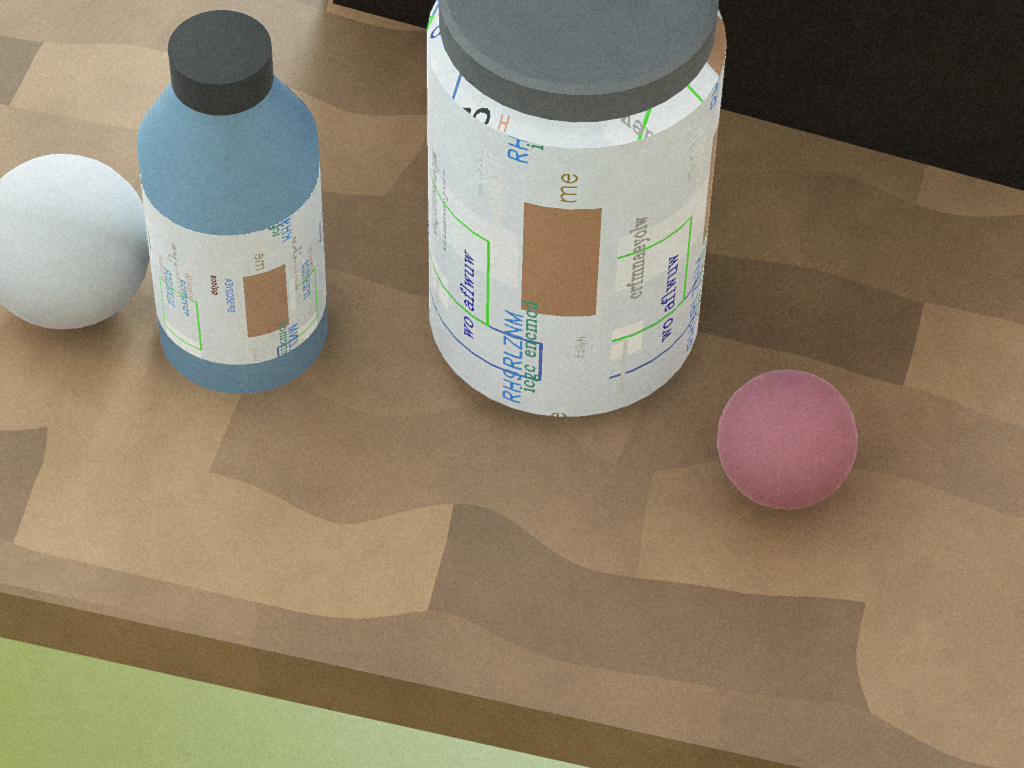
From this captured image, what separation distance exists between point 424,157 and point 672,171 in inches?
6.63

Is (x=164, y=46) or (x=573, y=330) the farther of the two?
(x=164, y=46)

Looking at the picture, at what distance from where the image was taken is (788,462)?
35.73 inches

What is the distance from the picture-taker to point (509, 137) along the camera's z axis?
85.7 cm

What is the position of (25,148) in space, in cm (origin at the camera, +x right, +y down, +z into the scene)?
(-16.4, -8.0, 102.6)

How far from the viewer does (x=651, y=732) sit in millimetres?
890

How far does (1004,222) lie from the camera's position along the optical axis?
3.321 ft

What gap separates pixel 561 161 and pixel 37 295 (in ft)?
0.609

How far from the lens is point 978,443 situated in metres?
0.955

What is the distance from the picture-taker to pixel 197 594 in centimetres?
91.5

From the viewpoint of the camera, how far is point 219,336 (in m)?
0.940

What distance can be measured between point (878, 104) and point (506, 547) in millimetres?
208

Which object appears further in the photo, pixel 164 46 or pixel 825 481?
pixel 164 46

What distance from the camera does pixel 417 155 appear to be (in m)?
1.027

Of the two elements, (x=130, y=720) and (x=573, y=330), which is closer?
(x=573, y=330)

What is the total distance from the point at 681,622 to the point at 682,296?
101 millimetres

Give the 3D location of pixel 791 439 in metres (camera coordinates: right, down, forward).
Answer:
(0.083, 0.017, 0.907)
